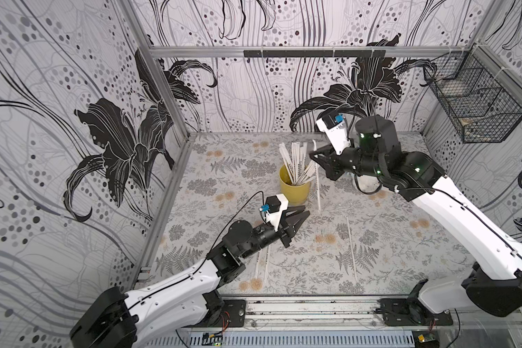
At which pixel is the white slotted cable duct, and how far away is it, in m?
(367, 340), 0.712 m
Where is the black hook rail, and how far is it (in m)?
(246, 53), 0.921 m
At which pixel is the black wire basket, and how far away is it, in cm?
(479, 96), 91.1 cm
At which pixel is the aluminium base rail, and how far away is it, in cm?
(259, 312), 76.5 cm
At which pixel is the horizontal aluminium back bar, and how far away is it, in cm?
(309, 51), 95.1 cm
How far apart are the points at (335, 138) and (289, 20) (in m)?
0.546
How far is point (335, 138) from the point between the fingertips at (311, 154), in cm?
11.4
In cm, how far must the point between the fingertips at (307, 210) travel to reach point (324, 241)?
26.2
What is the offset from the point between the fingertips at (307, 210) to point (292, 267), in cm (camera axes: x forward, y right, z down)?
14.5, -4.2, 22.4
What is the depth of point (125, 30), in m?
0.835
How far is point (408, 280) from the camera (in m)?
0.811
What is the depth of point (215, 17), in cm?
86.0
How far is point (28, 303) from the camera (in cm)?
54.2
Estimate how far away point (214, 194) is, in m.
1.025
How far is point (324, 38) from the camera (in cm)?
92.1
